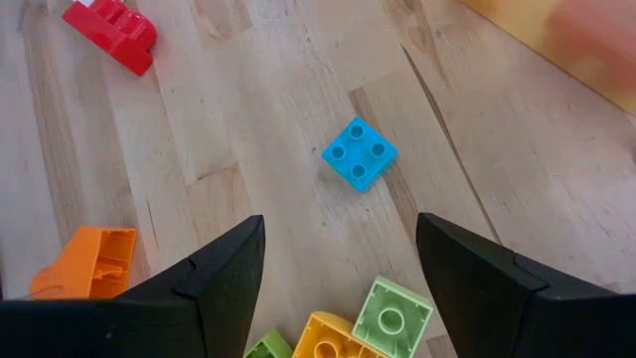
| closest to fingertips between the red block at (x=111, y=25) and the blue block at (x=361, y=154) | the blue block |
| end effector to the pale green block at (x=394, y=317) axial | 36 mm |
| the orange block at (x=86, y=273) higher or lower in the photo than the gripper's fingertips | lower |
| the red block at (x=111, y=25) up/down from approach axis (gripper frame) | up 78 mm |
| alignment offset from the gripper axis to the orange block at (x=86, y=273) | left 159 mm and down 76 mm |
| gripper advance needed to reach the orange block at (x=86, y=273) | 76 mm |
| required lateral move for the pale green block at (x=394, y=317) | right |
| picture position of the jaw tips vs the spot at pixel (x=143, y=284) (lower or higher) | higher |
